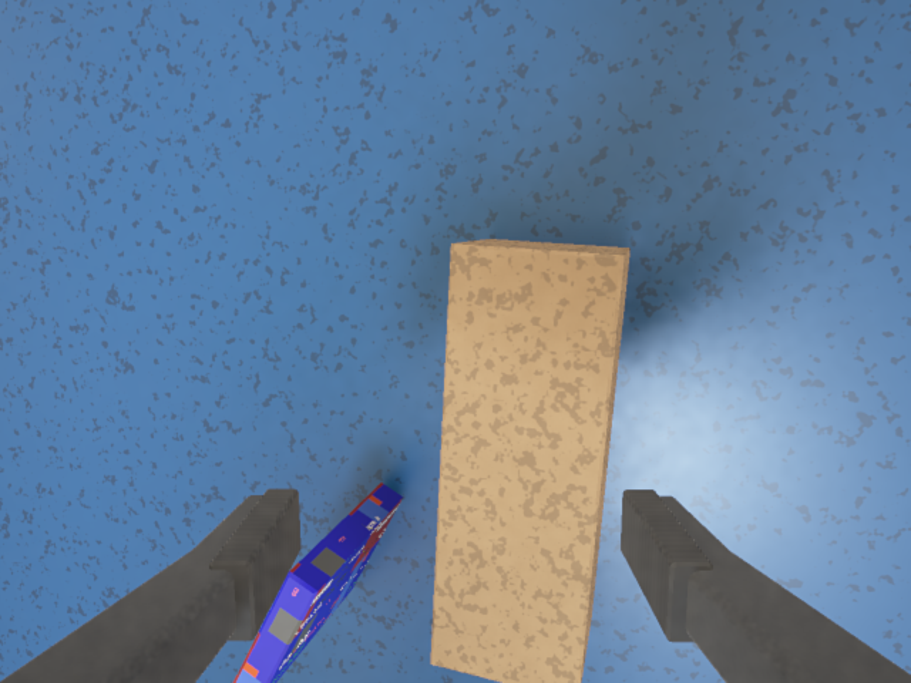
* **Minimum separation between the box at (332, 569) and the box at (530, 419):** 2.4 centimeters
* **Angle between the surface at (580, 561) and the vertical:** 90°
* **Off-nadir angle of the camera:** 20°
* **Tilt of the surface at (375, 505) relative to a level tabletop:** 90°
